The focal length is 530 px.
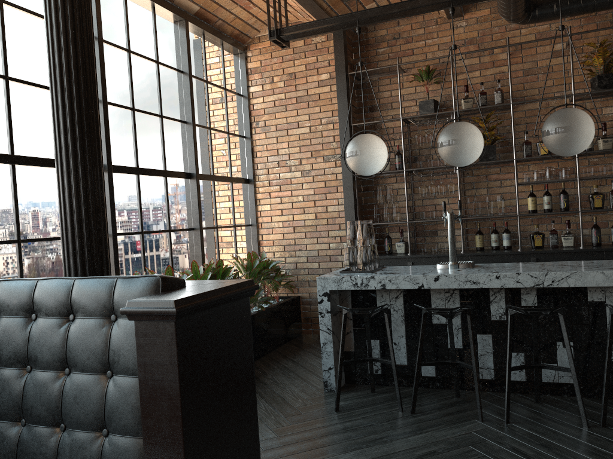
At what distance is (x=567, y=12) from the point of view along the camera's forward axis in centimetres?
492

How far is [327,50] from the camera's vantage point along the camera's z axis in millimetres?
6054

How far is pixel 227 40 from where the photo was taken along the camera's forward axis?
604cm

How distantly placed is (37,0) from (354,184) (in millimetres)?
3545

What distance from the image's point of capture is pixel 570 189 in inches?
218

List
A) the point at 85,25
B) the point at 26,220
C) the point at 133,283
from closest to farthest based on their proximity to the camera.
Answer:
the point at 133,283, the point at 85,25, the point at 26,220

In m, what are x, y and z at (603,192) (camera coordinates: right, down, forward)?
(3.03, -0.38, 5.42)

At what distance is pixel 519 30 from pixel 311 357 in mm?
4067

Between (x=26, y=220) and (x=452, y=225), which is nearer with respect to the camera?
(x=26, y=220)

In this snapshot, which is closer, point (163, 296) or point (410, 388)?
point (163, 296)

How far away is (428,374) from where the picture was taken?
4035 millimetres

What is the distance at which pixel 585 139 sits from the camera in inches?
142

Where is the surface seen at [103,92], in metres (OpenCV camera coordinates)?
(-1.60, -1.08, 4.18)

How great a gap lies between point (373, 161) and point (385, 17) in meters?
1.18

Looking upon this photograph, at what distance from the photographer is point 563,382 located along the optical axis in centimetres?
369

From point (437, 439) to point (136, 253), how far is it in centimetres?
284

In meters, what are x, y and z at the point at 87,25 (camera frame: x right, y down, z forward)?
(-0.97, -0.91, 2.36)

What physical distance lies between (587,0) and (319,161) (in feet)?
9.95

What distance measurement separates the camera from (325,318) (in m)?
4.11

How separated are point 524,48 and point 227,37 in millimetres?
3248

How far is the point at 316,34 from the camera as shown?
14.7ft

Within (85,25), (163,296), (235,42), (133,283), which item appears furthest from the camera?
(235,42)

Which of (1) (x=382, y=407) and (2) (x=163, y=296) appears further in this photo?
(1) (x=382, y=407)
